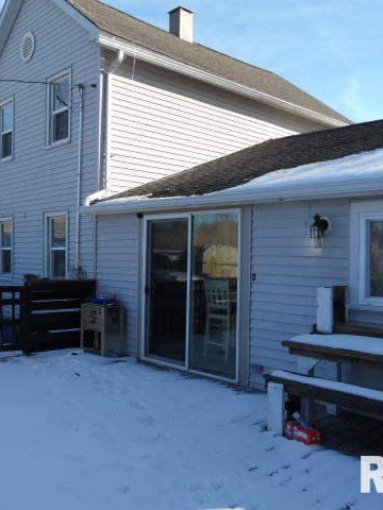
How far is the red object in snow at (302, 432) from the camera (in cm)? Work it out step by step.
Opposite edges: (284, 427), (320, 438)
True size ≈ 31.2 cm
Size in pixels = sqrt((320 - 284)^2 + (438 - 427)^2) = 38 px
Focal length ≈ 500 px
Depth = focal length * true size / size in pixels = 500 * 31.2 / 38 = 410.5 cm
